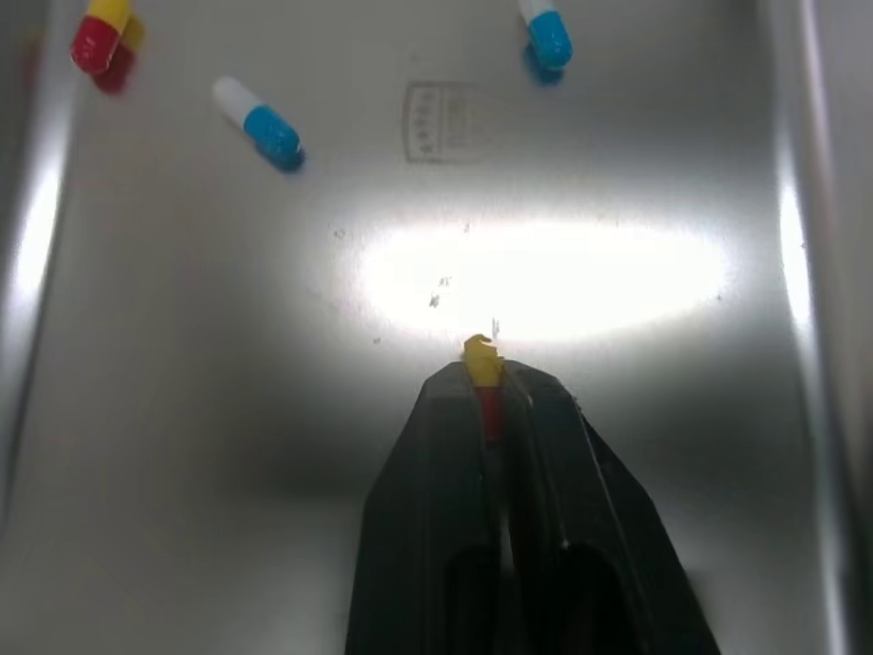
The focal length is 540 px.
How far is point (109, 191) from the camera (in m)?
0.118
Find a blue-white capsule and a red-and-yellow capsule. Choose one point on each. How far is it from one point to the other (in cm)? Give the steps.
Blue-white capsule: pixel (277, 142), depth ≈ 10.7 cm
Red-and-yellow capsule: pixel (101, 27), depth ≈ 11.5 cm
Difference in the image plane ≈ 5.0 cm
Depth difference = 11.5 - 10.7 = 0.8 cm
Distance = √(difference in the image plane² + depth difference²) = √(5.0² + 0.8²) = 5.1 cm
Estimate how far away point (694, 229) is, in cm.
11.3
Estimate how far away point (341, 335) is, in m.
0.110
